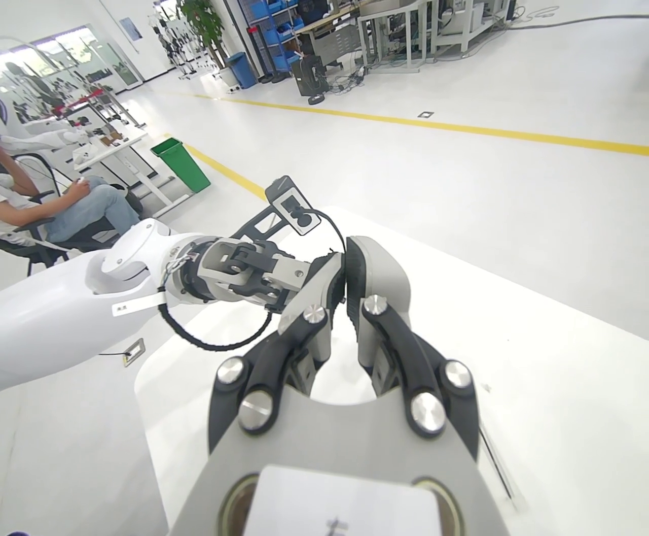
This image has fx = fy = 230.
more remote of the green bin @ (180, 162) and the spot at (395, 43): The spot at (395, 43)
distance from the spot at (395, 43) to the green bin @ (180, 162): 3.54 m
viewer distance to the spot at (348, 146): 2.29 m
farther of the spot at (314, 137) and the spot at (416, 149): The spot at (314, 137)
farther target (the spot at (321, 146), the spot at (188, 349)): The spot at (321, 146)
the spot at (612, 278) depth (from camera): 0.97 m
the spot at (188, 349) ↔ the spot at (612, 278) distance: 1.57 m
